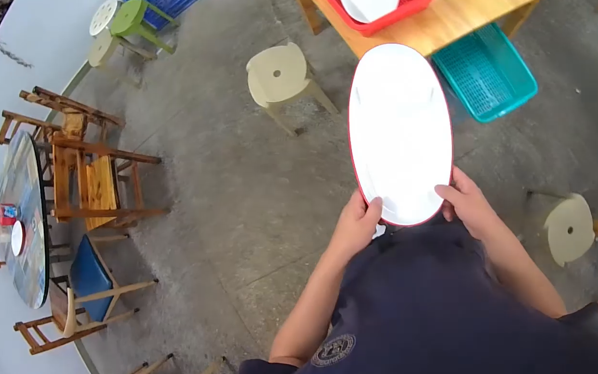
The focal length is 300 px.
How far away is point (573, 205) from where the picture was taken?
0.766m

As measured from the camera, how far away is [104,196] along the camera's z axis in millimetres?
1401

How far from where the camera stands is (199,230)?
1.650 metres

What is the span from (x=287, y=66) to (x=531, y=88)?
938mm

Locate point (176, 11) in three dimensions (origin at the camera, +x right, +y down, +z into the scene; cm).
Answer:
(-98.5, -129.9, 184.3)

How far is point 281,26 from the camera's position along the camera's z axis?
1607 mm

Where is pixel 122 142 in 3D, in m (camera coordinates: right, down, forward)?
(-1.305, -0.302, 1.884)

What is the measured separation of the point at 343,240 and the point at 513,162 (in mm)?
1310

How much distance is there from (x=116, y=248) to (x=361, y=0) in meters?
2.140

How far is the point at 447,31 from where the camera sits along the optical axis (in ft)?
2.155

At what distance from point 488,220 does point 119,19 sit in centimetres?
208.8

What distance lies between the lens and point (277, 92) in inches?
44.06

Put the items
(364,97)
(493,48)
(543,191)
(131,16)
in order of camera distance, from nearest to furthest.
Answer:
1. (364,97)
2. (493,48)
3. (543,191)
4. (131,16)

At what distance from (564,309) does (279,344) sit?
46.1 cm

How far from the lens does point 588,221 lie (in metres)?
0.745

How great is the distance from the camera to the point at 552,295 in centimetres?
30.4

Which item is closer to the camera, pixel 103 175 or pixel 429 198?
pixel 429 198

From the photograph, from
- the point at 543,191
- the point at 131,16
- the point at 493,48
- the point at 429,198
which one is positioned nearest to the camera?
the point at 429,198

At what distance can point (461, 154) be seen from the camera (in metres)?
1.364

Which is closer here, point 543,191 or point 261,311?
point 543,191

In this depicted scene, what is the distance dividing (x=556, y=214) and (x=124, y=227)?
7.927ft

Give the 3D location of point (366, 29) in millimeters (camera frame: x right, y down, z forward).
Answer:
(163, -398, 664)

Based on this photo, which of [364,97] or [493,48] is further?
[493,48]
